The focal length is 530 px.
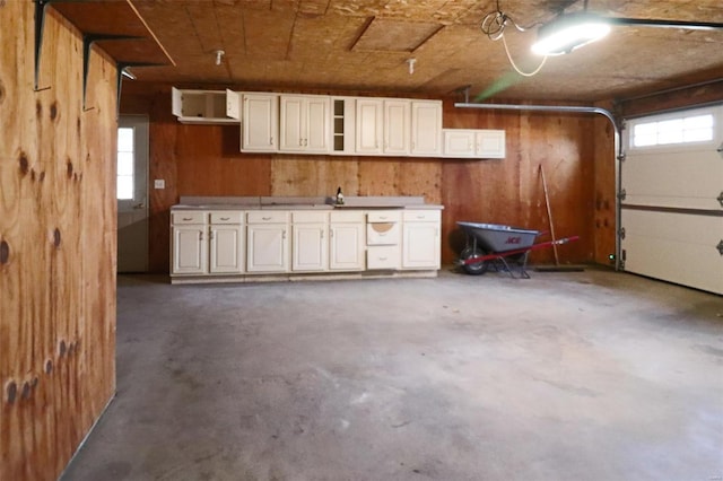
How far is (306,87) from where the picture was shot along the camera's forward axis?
6965 millimetres

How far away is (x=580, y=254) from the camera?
8.02m

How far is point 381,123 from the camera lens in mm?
6895

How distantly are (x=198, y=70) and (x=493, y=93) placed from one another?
388 centimetres

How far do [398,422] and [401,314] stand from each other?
88.8 inches

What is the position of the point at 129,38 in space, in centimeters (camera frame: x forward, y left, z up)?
(226, 99, 86)

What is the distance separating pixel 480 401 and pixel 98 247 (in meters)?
2.09

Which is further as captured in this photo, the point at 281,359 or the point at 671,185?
the point at 671,185

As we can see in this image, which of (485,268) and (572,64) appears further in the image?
(485,268)

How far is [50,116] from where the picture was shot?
188cm

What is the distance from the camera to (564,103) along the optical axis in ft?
25.6

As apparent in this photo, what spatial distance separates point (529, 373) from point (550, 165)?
207 inches

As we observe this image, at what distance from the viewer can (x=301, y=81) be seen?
6648mm

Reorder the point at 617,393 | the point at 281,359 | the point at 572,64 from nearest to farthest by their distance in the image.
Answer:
the point at 617,393 < the point at 281,359 < the point at 572,64

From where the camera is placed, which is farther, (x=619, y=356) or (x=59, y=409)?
(x=619, y=356)

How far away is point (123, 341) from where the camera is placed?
389 cm

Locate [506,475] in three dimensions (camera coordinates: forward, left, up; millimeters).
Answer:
(2098, -575, -932)

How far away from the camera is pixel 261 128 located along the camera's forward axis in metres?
6.55

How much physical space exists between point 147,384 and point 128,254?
13.8 feet

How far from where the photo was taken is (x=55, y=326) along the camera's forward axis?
198 cm

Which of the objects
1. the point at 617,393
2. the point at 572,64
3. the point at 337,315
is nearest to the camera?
the point at 617,393

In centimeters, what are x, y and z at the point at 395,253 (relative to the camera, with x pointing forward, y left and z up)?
(670, -44, -16)

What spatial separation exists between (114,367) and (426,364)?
6.10 feet
